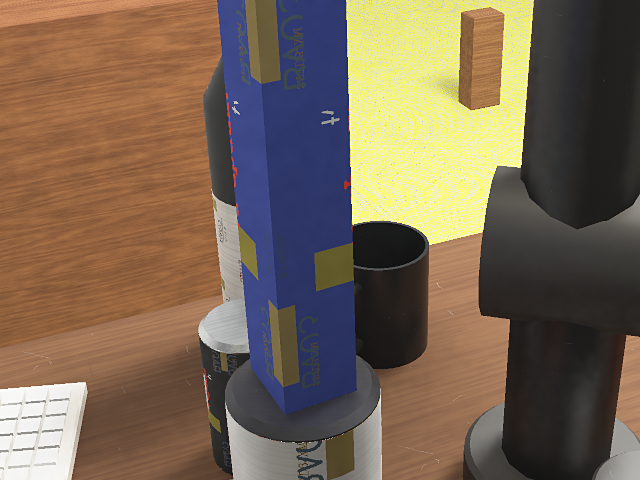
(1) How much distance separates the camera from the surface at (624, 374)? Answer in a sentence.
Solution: That's 32.2 in.
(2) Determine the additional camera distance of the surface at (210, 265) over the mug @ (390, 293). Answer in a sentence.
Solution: I'd say 57.4 in.
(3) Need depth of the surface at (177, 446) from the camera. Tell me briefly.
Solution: About 30.0 in from the camera.
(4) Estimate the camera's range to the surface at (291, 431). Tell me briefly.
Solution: Close to 17.2 in.
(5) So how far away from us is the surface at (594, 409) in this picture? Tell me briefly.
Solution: Maybe 24.9 in.
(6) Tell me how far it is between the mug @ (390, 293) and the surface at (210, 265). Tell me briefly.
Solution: Straight line: 58.7 in.
